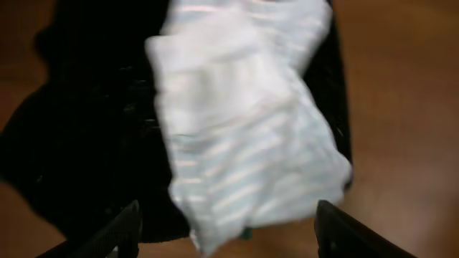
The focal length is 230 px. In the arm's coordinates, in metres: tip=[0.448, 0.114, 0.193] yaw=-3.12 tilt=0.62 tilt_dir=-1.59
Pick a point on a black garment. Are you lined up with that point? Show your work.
Black garment: pixel (83, 156)
Going straight down, the gripper lands at: (225, 197)
Offset right in the image ≈ -0.099 m
Offset up in the image ≈ 0.024 m
Image right, in the arm's axes = (cos(yaw), sin(yaw)) = (cos(-3.12), sin(-3.12)) = (-1.000, -0.022)
Image up, in the arm's axes = (-sin(yaw), cos(yaw)) = (0.022, -1.000)
Move = offset right · image right + offset up · image up = -0.099 · (-1.000, -0.022) + 0.024 · (0.022, -1.000) = (0.100, -0.022) m
Target = tip + move = (0.448, 0.114) + (0.100, -0.022) = (0.548, 0.092) m
Length of the move = √(0.100² + (-0.022)²) = 0.102 m
Lined up (within 0.02 m)? 0.102 ≥ 0.02, so no
